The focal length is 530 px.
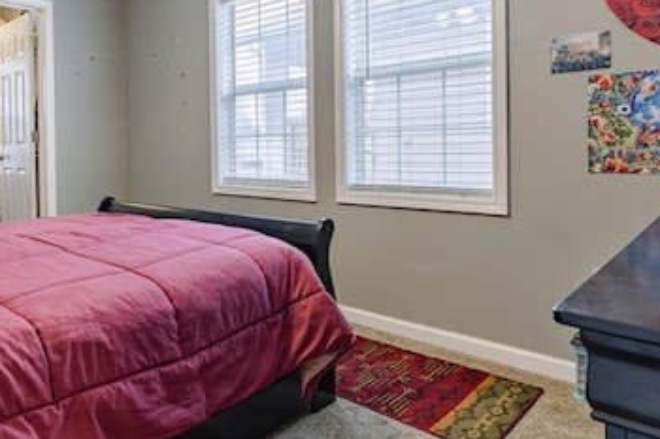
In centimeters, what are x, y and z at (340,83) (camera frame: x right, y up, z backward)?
(5, 76, -294)

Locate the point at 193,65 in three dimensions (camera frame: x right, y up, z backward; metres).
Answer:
(-0.99, 1.11, -3.63)

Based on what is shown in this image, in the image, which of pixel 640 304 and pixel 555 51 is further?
pixel 555 51

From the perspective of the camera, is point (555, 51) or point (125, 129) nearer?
point (555, 51)

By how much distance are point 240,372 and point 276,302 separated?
0.24 meters

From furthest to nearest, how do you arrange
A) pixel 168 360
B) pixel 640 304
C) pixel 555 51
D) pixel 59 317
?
pixel 555 51 > pixel 168 360 > pixel 59 317 > pixel 640 304

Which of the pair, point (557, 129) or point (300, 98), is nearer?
point (557, 129)

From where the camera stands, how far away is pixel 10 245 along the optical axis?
1.73 meters

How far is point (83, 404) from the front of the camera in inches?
45.9

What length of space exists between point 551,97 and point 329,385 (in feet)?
4.92

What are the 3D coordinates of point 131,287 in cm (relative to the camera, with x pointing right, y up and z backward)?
(-52, -18, -135)

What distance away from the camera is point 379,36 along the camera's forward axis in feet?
9.25

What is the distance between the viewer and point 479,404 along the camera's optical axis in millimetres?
2284

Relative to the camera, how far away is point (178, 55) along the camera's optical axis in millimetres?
3700

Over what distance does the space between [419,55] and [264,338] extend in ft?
5.62

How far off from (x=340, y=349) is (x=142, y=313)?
83 centimetres

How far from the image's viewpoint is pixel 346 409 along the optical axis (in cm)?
215

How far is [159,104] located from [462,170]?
2364mm

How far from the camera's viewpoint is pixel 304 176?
3.24 meters

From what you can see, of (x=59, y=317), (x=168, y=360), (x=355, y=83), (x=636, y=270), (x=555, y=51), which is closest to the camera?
(x=636, y=270)

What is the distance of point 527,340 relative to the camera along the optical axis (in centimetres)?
261

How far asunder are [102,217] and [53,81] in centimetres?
183

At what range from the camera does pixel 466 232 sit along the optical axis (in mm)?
2684
